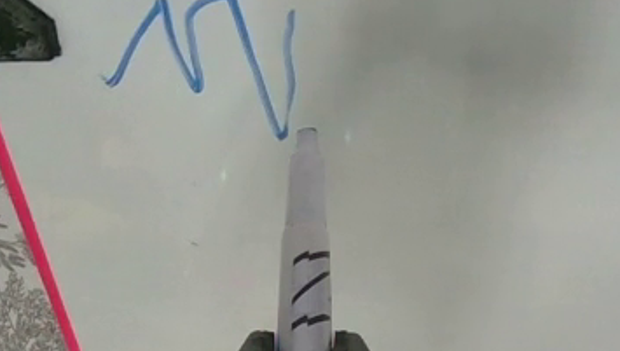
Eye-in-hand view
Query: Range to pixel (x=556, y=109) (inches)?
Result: 8.0 in.
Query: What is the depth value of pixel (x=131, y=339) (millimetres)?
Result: 316 mm.
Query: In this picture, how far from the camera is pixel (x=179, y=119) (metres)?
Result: 0.237 m.
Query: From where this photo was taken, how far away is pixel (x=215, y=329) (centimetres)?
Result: 30.2 cm.
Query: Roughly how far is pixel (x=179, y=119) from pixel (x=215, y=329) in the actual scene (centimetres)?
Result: 10.3 cm.
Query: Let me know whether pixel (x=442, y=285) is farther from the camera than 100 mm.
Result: Yes.
